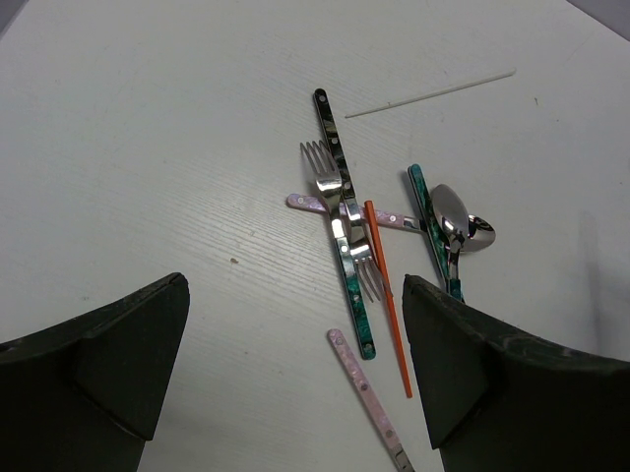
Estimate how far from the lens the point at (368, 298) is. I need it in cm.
36.3 centimeters
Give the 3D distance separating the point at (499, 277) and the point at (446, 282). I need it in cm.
7.1 centimeters
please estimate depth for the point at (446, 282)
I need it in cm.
37.7 centimeters
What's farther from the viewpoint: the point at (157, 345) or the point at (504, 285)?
the point at (504, 285)
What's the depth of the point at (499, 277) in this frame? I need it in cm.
40.4 centimeters
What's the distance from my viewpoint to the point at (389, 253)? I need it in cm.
37.5 centimeters
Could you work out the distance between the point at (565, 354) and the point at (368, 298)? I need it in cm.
29.1 centimeters
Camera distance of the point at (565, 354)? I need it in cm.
7.4 centimeters
